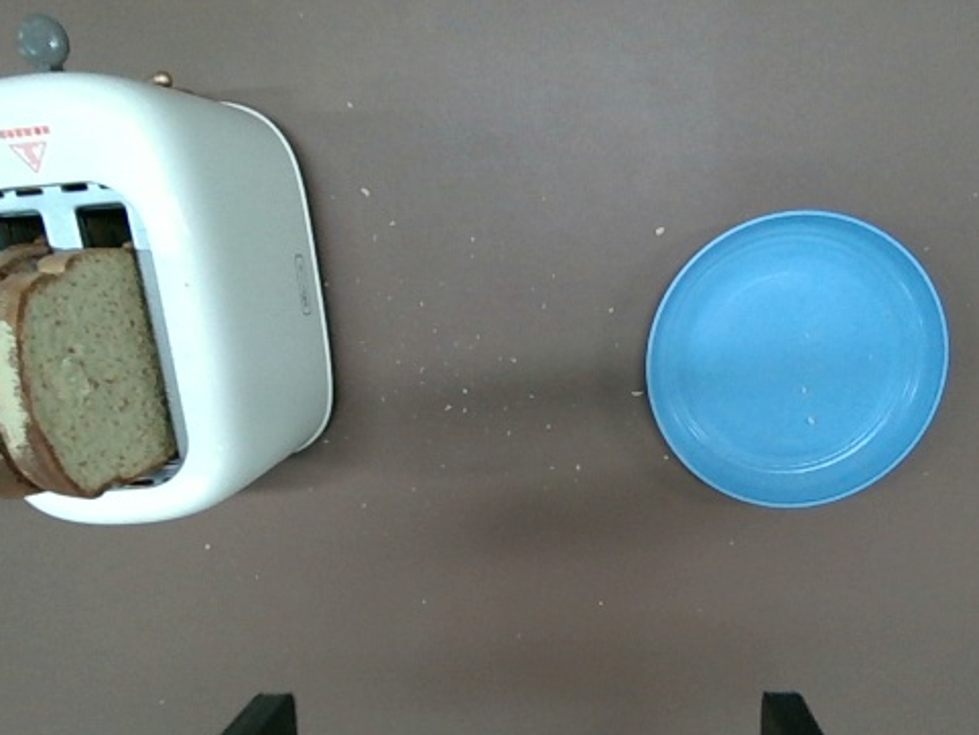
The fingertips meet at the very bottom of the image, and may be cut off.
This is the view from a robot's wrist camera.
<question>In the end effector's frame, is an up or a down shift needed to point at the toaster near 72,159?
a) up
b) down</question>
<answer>a) up</answer>
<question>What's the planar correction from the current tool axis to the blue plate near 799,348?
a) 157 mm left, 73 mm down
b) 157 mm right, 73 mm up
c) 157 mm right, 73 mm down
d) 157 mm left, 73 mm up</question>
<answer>b) 157 mm right, 73 mm up</answer>
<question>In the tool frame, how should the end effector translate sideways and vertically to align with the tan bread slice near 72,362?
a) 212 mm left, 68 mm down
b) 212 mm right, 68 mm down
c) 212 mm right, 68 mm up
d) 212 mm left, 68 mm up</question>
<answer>d) 212 mm left, 68 mm up</answer>
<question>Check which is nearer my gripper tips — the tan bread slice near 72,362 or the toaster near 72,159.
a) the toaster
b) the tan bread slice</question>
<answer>b) the tan bread slice</answer>
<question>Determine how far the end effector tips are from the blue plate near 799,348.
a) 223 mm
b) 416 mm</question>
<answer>b) 416 mm</answer>
